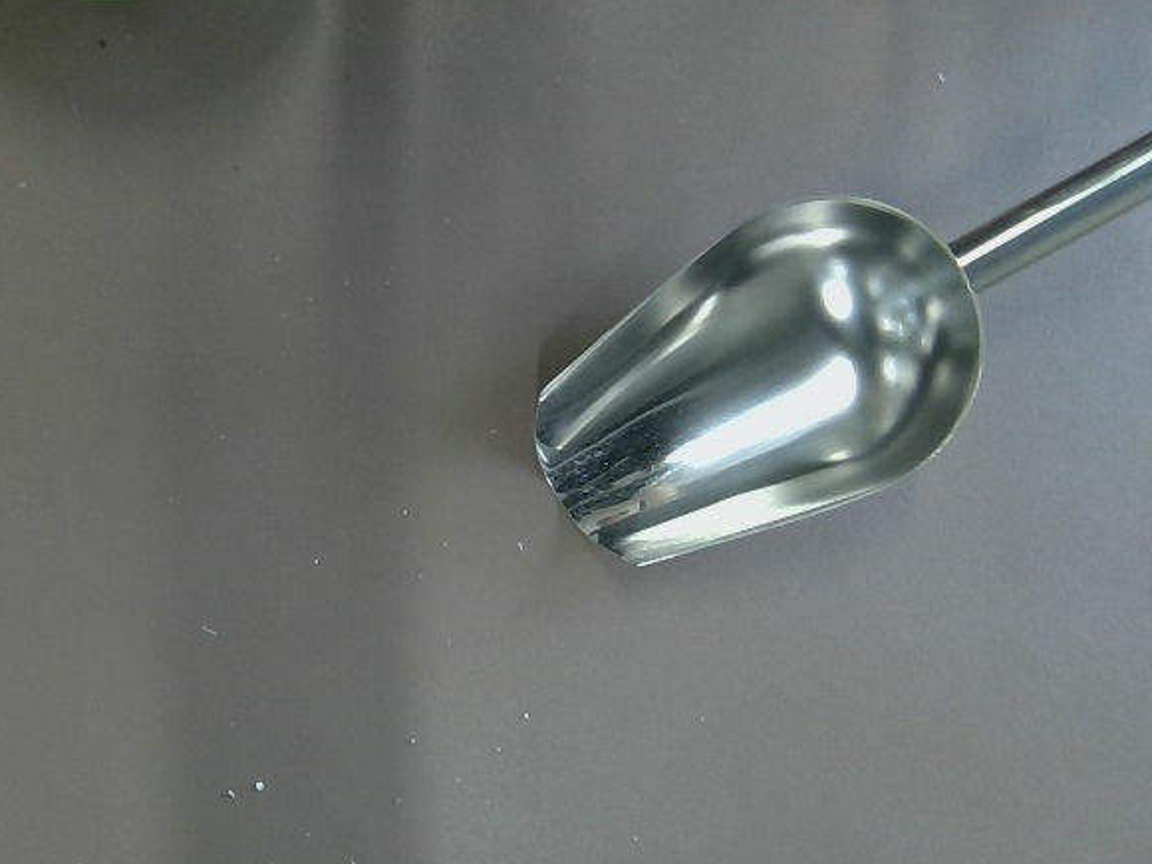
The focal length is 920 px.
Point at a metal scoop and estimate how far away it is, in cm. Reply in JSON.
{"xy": [801, 364], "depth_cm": 30.7}
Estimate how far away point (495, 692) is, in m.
0.338
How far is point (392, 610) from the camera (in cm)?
33.6
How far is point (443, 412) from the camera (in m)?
0.333
